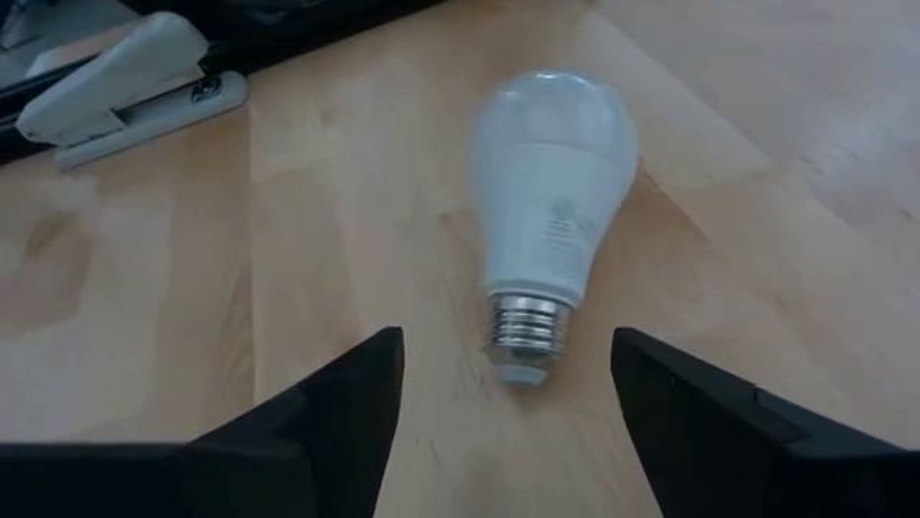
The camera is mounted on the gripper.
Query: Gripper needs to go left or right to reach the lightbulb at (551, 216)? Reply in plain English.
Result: Horizontally, the lightbulb at (551, 216) is offset from the gripper to the right.
